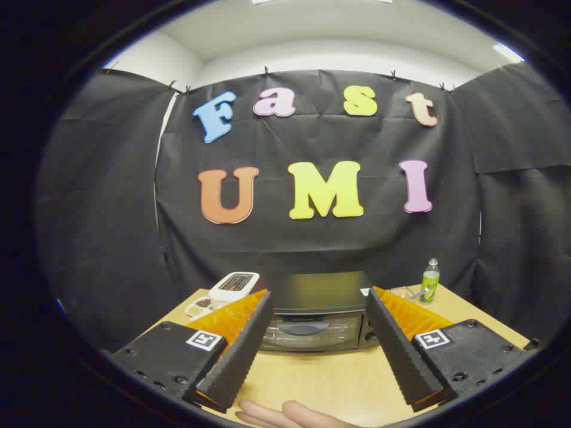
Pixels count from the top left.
Operator: How far away does the green bottle at pixel 429,281 sit from the point where this was shot? [cm]
Robot: 46.5 cm
Operator: Would you say the white pop-up toaster at pixel 234,286 lies more than 30 cm from where the camera is?
Robot: Yes
Operator: how far away is the green bottle at pixel 429,281 from the white pop-up toaster at pixel 234,286
[cm]
Robot: 62.4 cm
